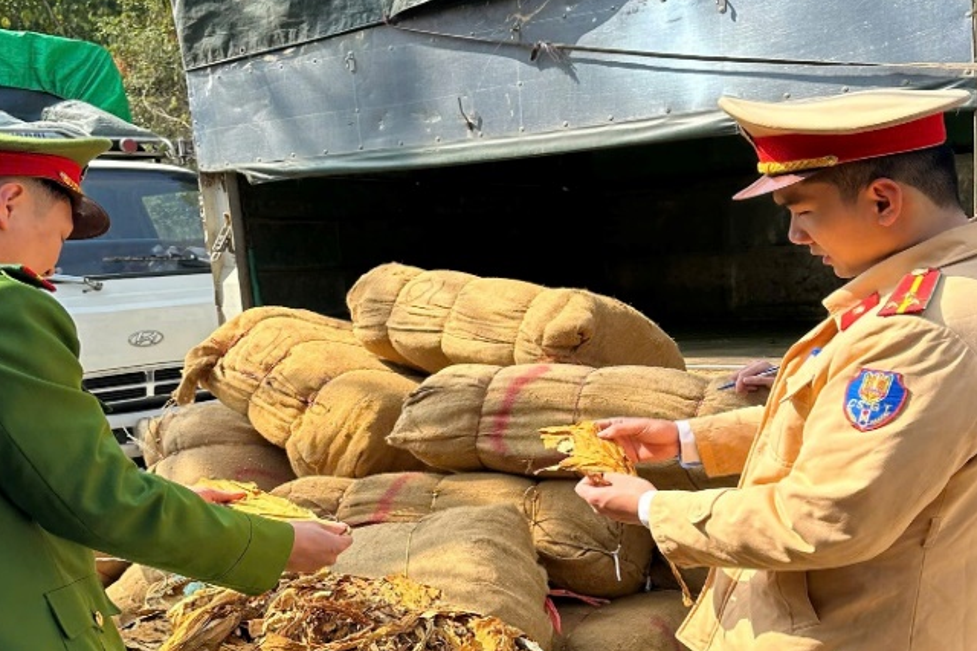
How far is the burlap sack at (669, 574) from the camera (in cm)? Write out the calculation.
Endpoints: (650, 562), (704, 584)
Real span: about 18.8 cm
Span in the image = sqrt((704 - 650)^2 + (584 - 562)^2) = 58 px
Focal length: about 1210 px
Depth = focal length * real span / span in the image = 1210 * 18.8 / 58 = 392.2 cm
